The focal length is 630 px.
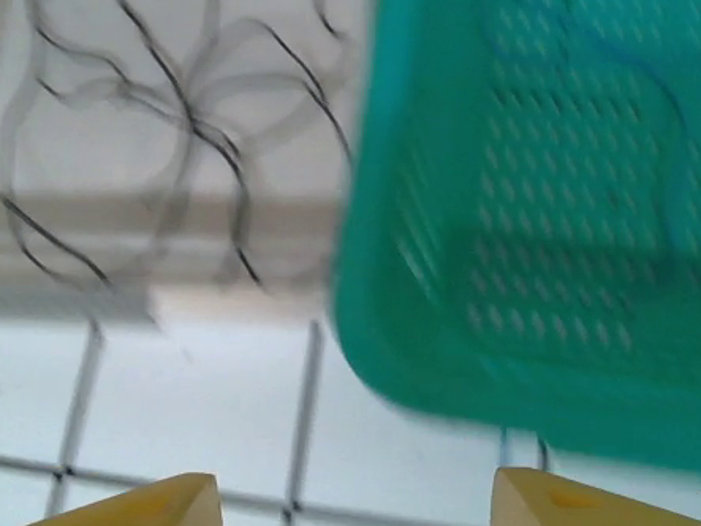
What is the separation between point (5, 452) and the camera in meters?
0.266

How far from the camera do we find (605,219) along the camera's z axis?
28.0 cm

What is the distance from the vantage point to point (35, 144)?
1.007 ft

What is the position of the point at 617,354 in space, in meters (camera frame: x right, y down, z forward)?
(0.112, 0.038, 0.263)

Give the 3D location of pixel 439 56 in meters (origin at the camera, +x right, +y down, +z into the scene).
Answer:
(0.031, -0.073, 0.223)

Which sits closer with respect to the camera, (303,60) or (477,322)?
(477,322)

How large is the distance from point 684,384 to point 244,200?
0.672ft

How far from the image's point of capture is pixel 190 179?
0.972 feet

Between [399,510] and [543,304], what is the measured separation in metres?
0.105

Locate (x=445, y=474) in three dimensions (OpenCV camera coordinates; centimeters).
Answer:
(3.9, 8.6, 25.3)

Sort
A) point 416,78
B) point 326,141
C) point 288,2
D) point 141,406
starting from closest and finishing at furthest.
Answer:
point 416,78 → point 141,406 → point 326,141 → point 288,2

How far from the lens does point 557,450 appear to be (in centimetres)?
15.8

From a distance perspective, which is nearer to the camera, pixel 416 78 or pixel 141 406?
pixel 416 78

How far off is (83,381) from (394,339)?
17.0 cm

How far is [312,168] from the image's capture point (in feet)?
0.961

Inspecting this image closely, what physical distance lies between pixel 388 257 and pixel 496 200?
122mm

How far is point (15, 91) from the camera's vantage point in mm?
317

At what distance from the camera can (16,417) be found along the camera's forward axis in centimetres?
27.0

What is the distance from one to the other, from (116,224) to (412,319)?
0.567ft

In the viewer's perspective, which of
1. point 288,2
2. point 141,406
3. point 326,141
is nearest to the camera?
point 141,406

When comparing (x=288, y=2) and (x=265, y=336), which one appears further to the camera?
(x=288, y=2)

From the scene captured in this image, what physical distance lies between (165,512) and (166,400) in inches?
8.00

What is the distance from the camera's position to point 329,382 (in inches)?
10.50
